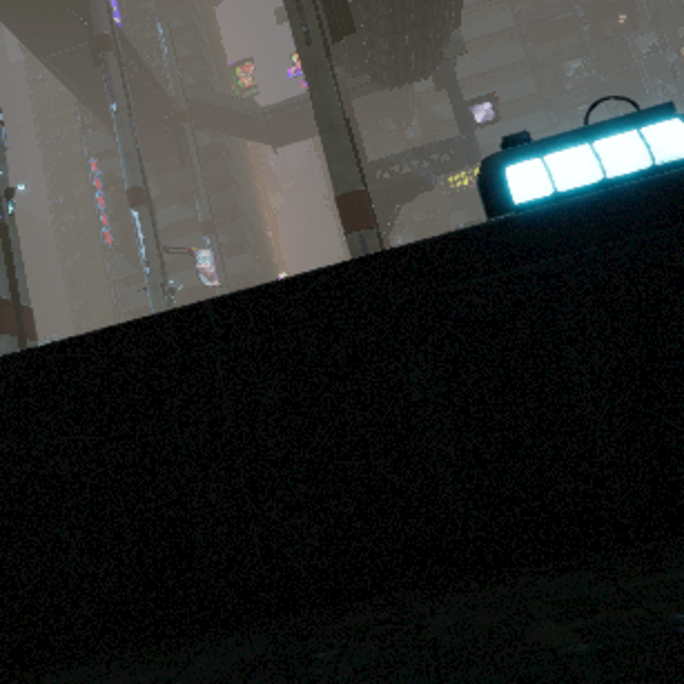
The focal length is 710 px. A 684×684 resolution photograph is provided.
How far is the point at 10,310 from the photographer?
1941 centimetres

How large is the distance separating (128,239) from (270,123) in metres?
16.8

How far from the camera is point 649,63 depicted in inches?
2351

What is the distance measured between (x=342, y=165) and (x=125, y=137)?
2172cm

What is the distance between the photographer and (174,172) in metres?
61.2

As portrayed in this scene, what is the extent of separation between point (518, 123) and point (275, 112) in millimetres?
19053

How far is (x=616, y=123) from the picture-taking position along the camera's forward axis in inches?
178

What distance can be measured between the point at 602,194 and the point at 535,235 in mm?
457

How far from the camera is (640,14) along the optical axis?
199 feet

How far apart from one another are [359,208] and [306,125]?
40.7m

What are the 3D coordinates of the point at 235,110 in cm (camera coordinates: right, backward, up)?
(-846, -5387, 1812)

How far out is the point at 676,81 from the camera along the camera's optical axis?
195 ft

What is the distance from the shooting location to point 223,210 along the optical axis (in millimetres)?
61087

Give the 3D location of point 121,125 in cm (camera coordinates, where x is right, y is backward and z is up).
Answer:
(-1163, -3585, 1143)

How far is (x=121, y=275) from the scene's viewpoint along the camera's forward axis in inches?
2384

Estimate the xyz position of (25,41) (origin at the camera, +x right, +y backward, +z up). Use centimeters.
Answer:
(-1946, -4120, 1857)

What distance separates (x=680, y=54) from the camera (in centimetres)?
5924
